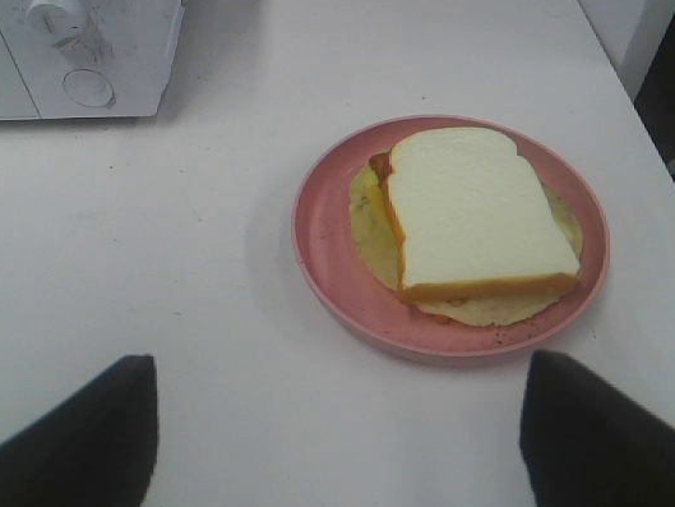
Input: Which one's nearer, pixel <170, 299> or pixel <88, 116>?
Output: Pixel <170, 299>
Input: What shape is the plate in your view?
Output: The plate is round.
Input: which one is more distant pixel <548, 187> or pixel <29, 365>
Output: Pixel <548, 187>
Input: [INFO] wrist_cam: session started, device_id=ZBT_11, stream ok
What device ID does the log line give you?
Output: ZBT_11
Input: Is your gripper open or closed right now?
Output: It is open.
Input: What distance is pixel <486, 498> from the camera at in mm?
Output: Approximately 347 mm
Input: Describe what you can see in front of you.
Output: A pink plate sits on a white surface, holding slices of white bread stacked on a flat, pale yellow round with some orange and yellow filling showing. A light grey appliance with a knob is partly visible at the top left. Two dark, blurry gripper fingers show at the bottom corners.
Input: Tell me the distance from the viewpoint to the sandwich at <475, 213>. Answer in mm.
Output: Approximately 401 mm
